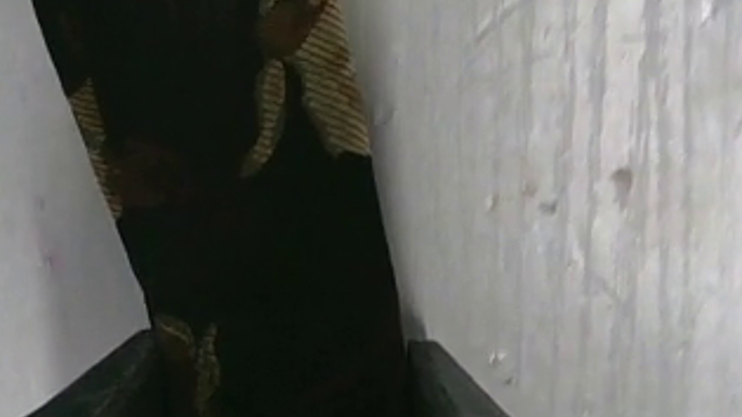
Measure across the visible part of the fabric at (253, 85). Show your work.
True size ≈ 3.7 cm
Endpoints: (81, 136), (350, 57)
Apparent size = √((350 - 81)² + (136 - 57)²) = 280 px
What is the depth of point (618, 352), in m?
0.151
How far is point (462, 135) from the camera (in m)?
0.141
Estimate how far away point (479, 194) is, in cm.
14.4
